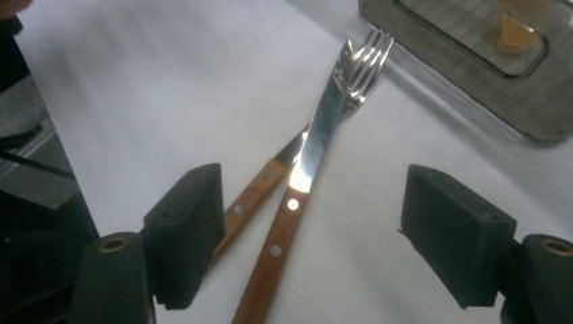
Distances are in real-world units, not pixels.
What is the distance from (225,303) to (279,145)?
10.1 centimetres

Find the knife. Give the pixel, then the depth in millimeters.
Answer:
[318, 142], 180 millimeters

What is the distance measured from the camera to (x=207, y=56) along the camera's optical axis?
23.6 cm

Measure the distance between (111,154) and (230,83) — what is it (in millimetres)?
108

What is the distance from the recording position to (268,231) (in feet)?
0.583

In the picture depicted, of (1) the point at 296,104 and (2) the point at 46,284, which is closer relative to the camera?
(1) the point at 296,104

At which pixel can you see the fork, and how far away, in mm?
[368, 66], 195 mm

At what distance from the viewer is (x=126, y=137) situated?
0.748 ft

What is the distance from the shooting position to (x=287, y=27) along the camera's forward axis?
0.226 meters

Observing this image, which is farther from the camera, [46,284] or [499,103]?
[46,284]

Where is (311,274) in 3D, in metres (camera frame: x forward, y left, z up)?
(0.164, -0.014, -0.063)

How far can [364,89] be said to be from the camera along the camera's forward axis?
0.627 ft

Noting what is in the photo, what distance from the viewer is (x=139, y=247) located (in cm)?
6.4

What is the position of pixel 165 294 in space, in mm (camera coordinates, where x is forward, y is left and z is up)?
(70, 29, -32)

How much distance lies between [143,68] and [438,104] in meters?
0.229

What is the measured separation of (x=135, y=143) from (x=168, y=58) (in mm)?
78

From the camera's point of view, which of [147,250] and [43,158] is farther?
[43,158]

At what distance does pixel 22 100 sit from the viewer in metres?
1.210

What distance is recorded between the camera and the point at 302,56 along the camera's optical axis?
214mm
